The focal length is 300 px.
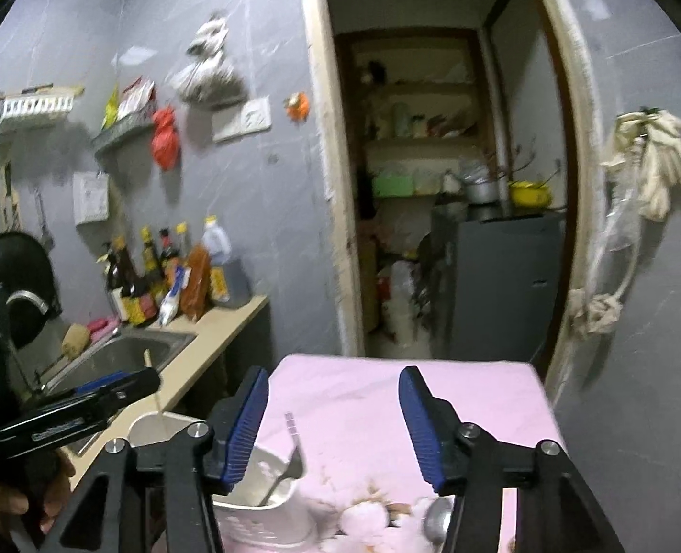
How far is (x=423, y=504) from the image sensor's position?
0.241m

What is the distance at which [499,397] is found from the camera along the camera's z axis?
37.8cm

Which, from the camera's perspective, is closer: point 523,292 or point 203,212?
point 203,212

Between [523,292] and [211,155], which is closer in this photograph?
[211,155]

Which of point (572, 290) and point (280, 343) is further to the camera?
point (280, 343)

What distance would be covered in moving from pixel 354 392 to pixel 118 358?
27.85 inches

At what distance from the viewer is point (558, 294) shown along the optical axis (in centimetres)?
76.5

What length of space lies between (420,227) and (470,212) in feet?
2.444

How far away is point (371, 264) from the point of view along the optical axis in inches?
65.61

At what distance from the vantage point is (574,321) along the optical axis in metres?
0.615

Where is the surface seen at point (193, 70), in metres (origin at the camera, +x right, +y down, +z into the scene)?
(-0.368, -0.543, 0.550)

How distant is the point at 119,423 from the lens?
1.160ft

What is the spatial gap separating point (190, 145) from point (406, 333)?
60.35 inches

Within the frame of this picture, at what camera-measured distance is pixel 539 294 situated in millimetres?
1041

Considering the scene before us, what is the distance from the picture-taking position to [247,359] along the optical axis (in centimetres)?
93.4

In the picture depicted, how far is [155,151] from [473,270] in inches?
44.57

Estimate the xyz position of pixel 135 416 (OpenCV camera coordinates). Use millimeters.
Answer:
(-356, 237, 375)

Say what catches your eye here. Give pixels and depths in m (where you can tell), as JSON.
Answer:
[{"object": "fork", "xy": [288, 468]}, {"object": "spoon", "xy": [439, 521], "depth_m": 0.209}]
